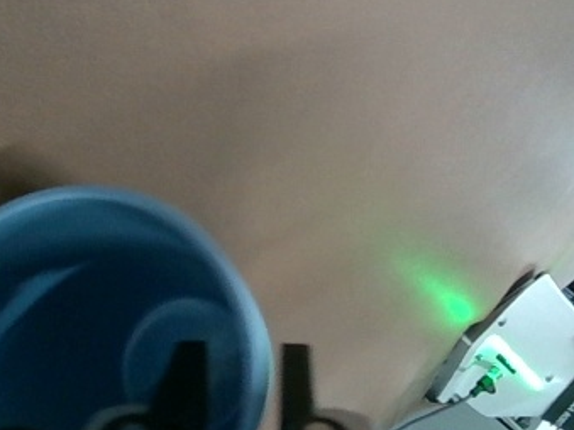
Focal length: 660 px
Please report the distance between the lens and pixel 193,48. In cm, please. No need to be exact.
16 centimetres
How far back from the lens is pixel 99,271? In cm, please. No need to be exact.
17 centimetres
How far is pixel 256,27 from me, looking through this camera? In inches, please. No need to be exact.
7 inches
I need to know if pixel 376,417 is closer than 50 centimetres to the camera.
no
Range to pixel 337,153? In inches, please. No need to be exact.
10 inches
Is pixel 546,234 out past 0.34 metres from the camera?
yes
